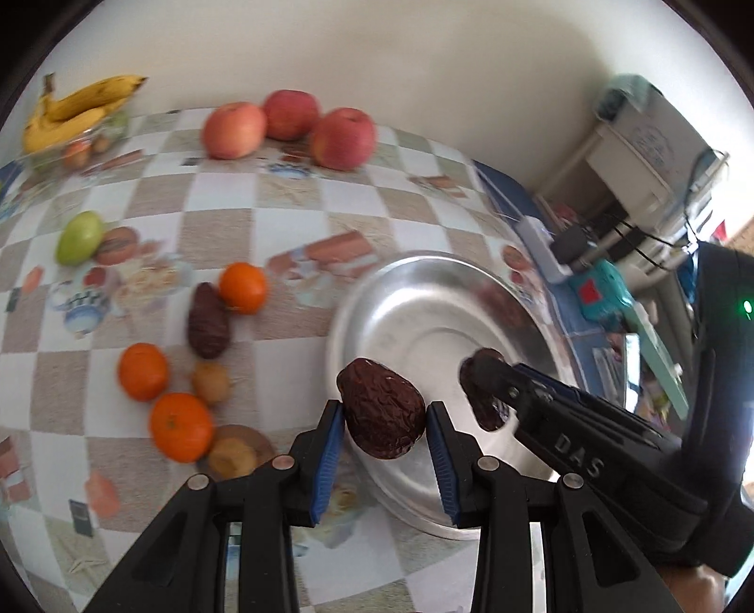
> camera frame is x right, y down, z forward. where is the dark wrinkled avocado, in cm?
(0.0, 3.1, 11.0)
